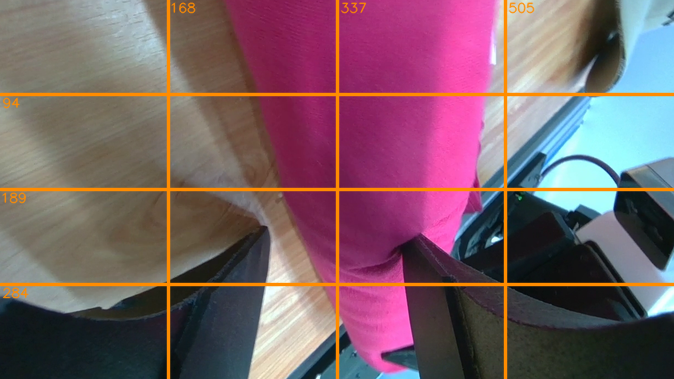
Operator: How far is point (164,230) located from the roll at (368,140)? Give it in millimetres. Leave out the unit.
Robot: 72
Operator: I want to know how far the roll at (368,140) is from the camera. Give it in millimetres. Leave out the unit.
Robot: 111
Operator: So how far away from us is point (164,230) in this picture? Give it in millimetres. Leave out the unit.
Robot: 116
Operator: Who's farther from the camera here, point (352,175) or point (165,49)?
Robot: point (352,175)
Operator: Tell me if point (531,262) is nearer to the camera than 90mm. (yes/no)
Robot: No.
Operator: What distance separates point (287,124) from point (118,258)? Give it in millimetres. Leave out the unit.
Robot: 67
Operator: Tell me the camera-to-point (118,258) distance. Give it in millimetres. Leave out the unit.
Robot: 109
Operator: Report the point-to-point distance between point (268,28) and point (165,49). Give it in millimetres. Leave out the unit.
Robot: 27
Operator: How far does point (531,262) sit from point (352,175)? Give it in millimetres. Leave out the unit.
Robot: 154
